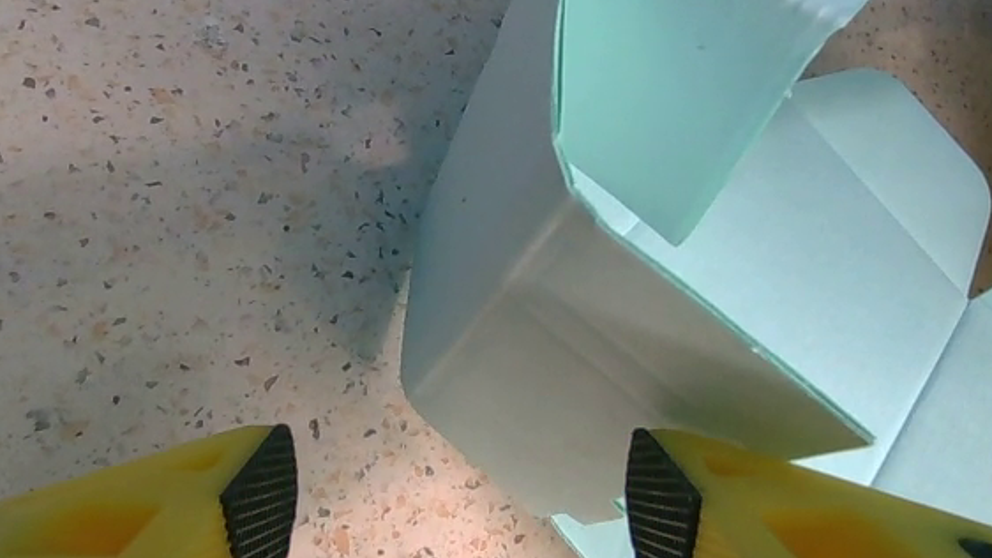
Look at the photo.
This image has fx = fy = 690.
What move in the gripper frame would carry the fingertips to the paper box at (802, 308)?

right by 4.2 in / down by 2.0 in / forward by 4.4 in

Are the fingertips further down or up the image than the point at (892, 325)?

down

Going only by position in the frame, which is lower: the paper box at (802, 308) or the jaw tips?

the jaw tips

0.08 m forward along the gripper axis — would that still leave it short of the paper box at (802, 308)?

yep

